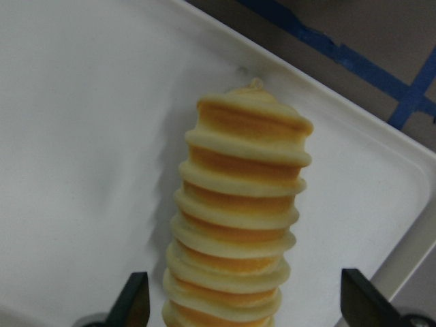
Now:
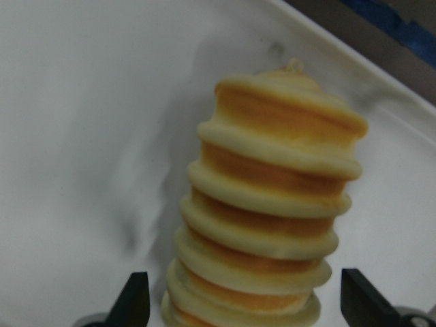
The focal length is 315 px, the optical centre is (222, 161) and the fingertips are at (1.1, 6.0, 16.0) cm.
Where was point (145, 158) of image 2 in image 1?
[142, 162]
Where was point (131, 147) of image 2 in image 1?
[130, 153]
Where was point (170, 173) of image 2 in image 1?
[164, 172]
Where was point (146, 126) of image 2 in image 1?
[142, 136]
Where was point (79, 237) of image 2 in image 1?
[88, 231]
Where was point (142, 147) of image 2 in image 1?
[139, 153]
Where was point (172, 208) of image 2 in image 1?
[167, 200]
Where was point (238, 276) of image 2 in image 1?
[224, 246]
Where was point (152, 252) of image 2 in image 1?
[151, 240]
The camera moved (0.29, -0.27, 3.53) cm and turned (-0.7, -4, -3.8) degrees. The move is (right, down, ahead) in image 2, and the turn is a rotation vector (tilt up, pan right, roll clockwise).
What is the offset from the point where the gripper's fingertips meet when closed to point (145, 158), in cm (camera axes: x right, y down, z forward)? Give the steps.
Match in image 1: (142, 162)
Lens distortion: small
Without the rotation = (142, 162) rotated by (0.7, 4, 3.8) degrees = (165, 154)
Parallax in x = 165 − 145 = 20 px
Pixels from centre = 165 − 222 = -57 px
Depth = (focal length × move right − pixels from centre × move ahead) ÷ parallax = (315 × 0.29 − (-57) × 3.53) ÷ 20 = (91.35 − (-201.21)) ÷ 20 = 292.56 ÷ 20 = 14.6 cm
Right of the camera = (x − centre x) × depth ÷ focal length = (145 − 222) × 14.6 ÷ 315 = -3.6 cm
Down from the camera = (y − centre y) × depth ÷ focal length = (158 − 161) × 14.6 ÷ 315 = -0.1 cm
Offset = (right, down, depth) − fingertips = (-3.6, -0.1, 14.6) − (1.1, 6.0, 16.0) = (-4.7, -6.1, -1.4) cm
Between the fingers? no
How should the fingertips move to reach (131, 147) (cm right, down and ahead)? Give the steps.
Match in image 1: (130, 153)
Lens distortion: small
Without the rotation = (130, 153) rotated by (0.7, 4, 3.8) degrees = (154, 144)
Parallax in x = 154 − 131 = 23 px
Pixels from centre = 154 − 222 = -68 px
Depth = (focal length × move right − pixels from centre × move ahead) ÷ parallax = (315 × 0.29 − (-68) × 3.53) ÷ 23 = (91.35 − (-240.04)) ÷ 23 = 331.39 ÷ 23 = 14.4 cm
Right of the camera = (x − centre x) × depth ÷ focal length = (131 − 222) × 14.4 ÷ 315 = -4.2 cm
Down from the camera = (y − centre y) × depth ÷ focal length = (147 − 161) × 14.4 ÷ 315 = -0.6 cm
Offset = (right, down, depth) − fingertips = (-4.2, -0.6, 14.4) − (1.1, 6.0, 16.0) = (-5.3, -6.6, -1.6) cm
Between the fingers? no
